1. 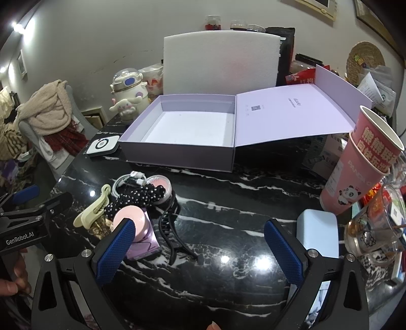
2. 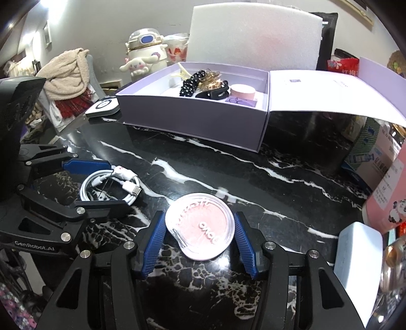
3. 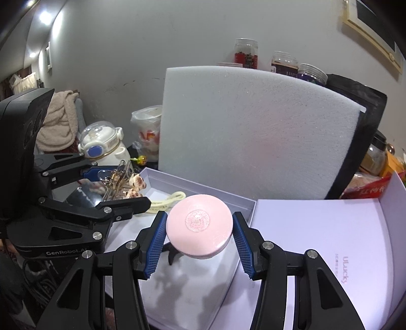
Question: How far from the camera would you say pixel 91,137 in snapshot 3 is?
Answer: It's roughly 21.6 cm from the lens.

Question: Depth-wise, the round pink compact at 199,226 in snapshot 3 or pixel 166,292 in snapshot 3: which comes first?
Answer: The closer one is the round pink compact at 199,226 in snapshot 3.

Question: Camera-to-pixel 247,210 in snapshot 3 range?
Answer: Its depth is about 25.0 cm.

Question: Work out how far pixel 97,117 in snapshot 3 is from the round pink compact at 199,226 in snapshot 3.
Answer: They're about 107.3 cm apart.

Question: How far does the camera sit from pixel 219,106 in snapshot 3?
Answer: Looks like 23.0 cm.

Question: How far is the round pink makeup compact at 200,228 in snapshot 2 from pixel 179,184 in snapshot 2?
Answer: Roughly 5.8 cm in a straight line.

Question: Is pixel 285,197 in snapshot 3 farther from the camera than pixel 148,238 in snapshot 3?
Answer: Yes

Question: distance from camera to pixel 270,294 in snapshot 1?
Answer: 14.1 cm from the camera.

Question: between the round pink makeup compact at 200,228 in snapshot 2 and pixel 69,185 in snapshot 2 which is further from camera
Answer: I think pixel 69,185 in snapshot 2.

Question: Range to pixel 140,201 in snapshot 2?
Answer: Maybe 14.7 cm.

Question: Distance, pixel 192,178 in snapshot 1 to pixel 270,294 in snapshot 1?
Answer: Just about 22.5 cm.

